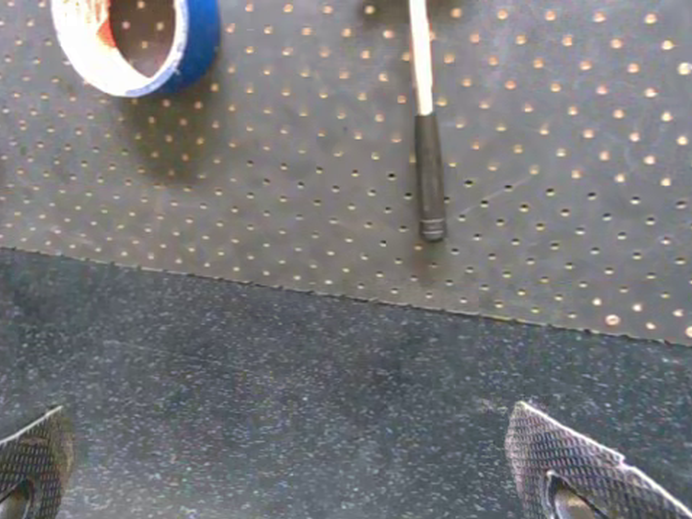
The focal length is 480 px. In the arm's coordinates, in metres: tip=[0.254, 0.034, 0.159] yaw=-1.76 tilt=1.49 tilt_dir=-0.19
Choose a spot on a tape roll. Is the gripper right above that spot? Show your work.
Tape roll: pixel (169, 63)
Going straight down, the gripper lands: below the picture
Error right in the picture ≈ -0.079 m
Error up in the picture ≈ 0.238 m
Picture right, in the arm's axes = (cos(yaw), sin(yaw)) = (cos(-1.76), sin(-1.76)) = (-0.188, -0.982)
Picture up, in the arm's axes = (-sin(yaw), cos(yaw)) = (0.982, -0.188)
Move = error right · picture right + error up · picture up = -0.079 · (-0.188, -0.982) + 0.238 · (0.982, -0.188) = (0.249, 0.033) m
Target = tip + move = (0.254, 0.034) + (0.249, 0.033) = (0.503, 0.067) m
Length of the move = √(0.249² + 0.033²) = 0.251 m
Lined up (within 0.02 m)? 0.251 ≥ 0.02, so no
